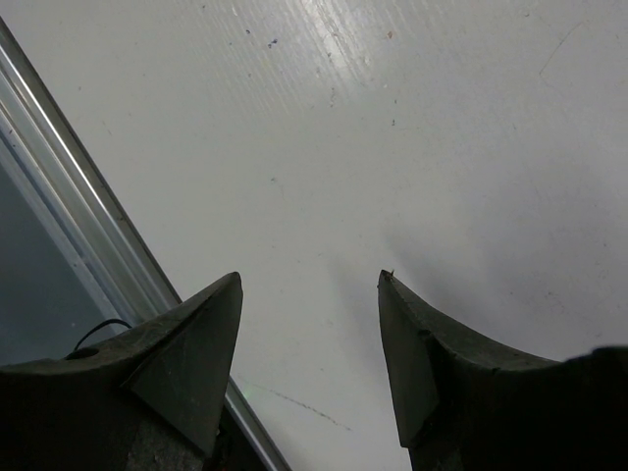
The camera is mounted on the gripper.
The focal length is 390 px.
* **measured depth of the spot at pixel (273, 344):** 287 millimetres.
* **measured depth of the spot at pixel (106, 46):** 249 millimetres.
* **measured depth of the spot at pixel (442, 182):** 194 millimetres.
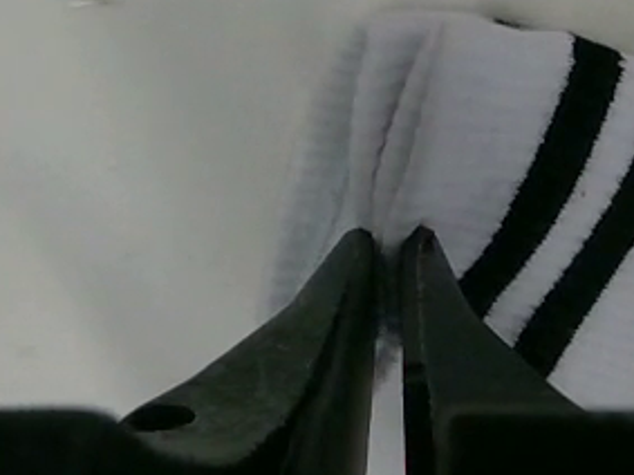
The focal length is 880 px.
* **measured depth of the spot at pixel (198, 84):** 148 millimetres.
* **measured depth of the spot at pixel (294, 446):** 66 millimetres.
* **measured depth of the spot at pixel (198, 32):** 143 millimetres.
